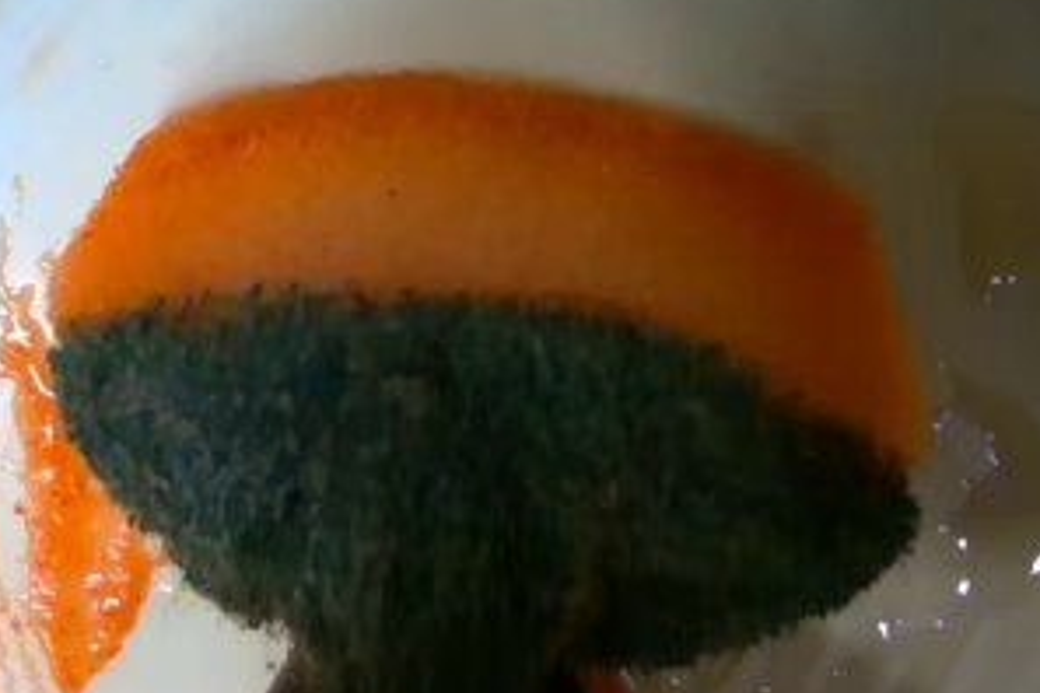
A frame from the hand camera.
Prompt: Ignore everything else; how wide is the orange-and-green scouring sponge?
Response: around 0.060 m

